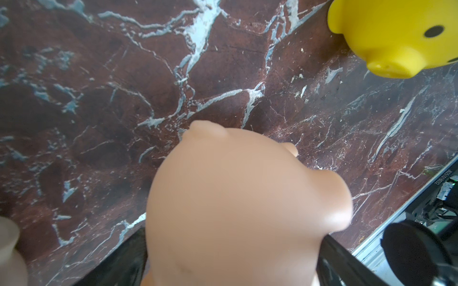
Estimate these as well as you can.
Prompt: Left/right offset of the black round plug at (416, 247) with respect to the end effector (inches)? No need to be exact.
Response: right 4

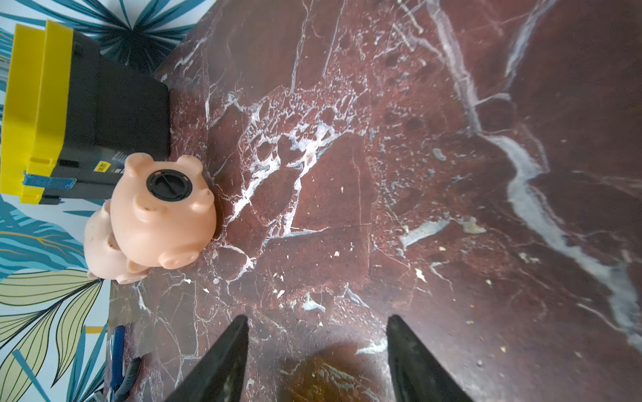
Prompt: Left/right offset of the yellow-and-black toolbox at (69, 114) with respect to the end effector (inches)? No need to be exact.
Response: left 13

